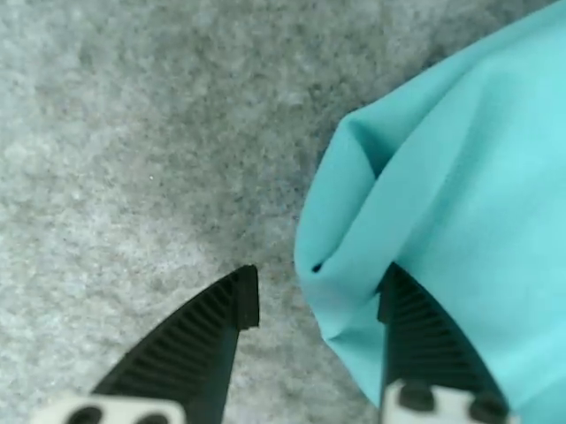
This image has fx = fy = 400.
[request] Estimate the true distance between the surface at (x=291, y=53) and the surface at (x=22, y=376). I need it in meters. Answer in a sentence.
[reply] The surface at (x=291, y=53) and the surface at (x=22, y=376) are 0.179 m apart.
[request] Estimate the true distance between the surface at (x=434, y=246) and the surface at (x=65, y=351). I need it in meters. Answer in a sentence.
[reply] The surface at (x=434, y=246) and the surface at (x=65, y=351) are 0.156 m apart.
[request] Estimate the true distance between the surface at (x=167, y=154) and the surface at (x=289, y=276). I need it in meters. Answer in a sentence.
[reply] The surface at (x=167, y=154) and the surface at (x=289, y=276) are 0.063 m apart.
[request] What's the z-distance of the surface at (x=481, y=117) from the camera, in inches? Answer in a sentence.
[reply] The depth of the surface at (x=481, y=117) is 4.7 in.
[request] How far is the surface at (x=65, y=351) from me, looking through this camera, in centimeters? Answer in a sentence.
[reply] The surface at (x=65, y=351) lies at roughly 17.1 cm from the camera.
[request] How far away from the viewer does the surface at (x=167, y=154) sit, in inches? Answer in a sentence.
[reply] The estimated depth of the surface at (x=167, y=154) from the camera is 5.0 in.
